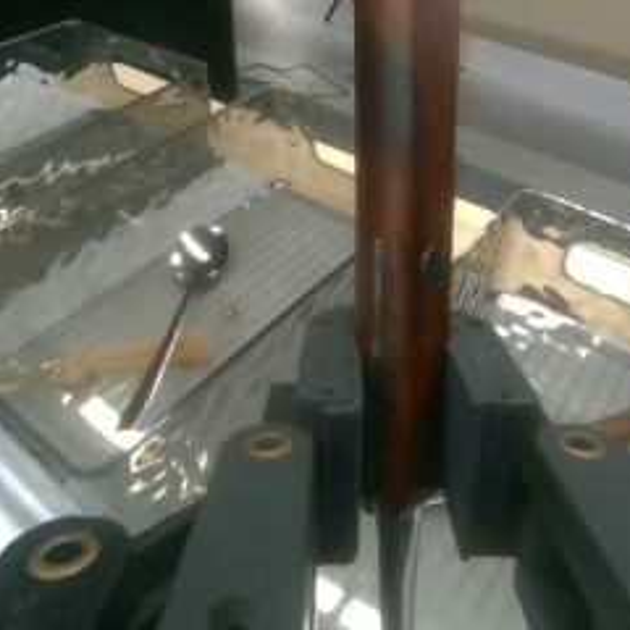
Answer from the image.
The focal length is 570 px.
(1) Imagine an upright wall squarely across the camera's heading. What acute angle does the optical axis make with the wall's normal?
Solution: Around 47°.
